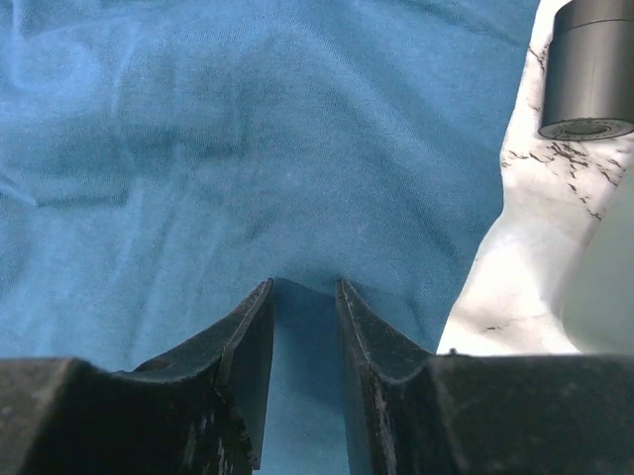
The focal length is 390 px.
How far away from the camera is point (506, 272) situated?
141 mm

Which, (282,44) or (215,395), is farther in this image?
(282,44)

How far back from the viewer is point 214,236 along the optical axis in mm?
152

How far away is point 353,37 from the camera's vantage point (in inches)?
5.37

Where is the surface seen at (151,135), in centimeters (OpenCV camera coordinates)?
(-6.5, -4.0, 14.7)

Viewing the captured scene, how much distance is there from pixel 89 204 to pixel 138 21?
7.5 centimetres

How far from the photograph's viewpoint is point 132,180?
0.508ft

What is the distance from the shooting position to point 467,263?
14.1 cm

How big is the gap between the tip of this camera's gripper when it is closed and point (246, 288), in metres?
0.023

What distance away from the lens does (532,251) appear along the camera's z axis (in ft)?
0.457

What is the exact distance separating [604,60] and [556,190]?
4.4 centimetres

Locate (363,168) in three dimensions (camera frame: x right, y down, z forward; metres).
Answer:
(0.016, -0.026, 0.142)

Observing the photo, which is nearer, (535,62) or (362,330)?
(362,330)

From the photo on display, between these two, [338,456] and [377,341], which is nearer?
[377,341]

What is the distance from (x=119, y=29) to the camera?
5.88 inches

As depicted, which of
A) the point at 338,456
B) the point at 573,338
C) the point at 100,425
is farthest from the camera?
the point at 338,456

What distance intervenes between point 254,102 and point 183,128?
0.093 feet

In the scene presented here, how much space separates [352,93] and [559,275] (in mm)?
99

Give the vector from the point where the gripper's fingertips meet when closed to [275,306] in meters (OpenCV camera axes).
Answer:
(-0.011, 0.006, 0.001)

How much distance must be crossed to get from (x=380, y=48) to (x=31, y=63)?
0.140 metres

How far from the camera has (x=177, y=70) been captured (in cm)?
14.4

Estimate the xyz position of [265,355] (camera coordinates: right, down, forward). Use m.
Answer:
(-0.017, 0.035, 0.119)

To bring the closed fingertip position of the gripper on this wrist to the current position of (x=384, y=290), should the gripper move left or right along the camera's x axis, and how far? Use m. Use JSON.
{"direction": "right", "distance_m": 0.030}

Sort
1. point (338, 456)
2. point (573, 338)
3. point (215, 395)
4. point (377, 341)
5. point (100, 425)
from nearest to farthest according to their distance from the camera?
point (100, 425)
point (215, 395)
point (377, 341)
point (573, 338)
point (338, 456)

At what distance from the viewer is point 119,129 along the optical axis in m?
0.147

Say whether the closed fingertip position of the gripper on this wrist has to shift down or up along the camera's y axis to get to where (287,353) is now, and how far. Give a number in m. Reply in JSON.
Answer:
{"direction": "down", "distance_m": 0.025}

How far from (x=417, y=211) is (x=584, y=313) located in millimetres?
63
